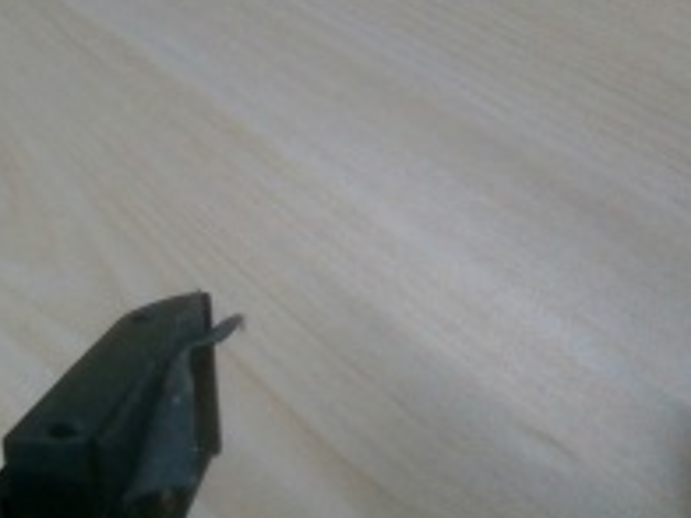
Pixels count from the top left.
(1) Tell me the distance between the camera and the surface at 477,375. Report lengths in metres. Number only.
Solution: 0.129
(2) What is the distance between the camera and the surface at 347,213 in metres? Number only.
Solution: 0.151
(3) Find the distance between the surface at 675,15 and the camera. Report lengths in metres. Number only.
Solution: 0.152
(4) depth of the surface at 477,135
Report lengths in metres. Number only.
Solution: 0.151
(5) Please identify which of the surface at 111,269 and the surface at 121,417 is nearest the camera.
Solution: surface at 121,417
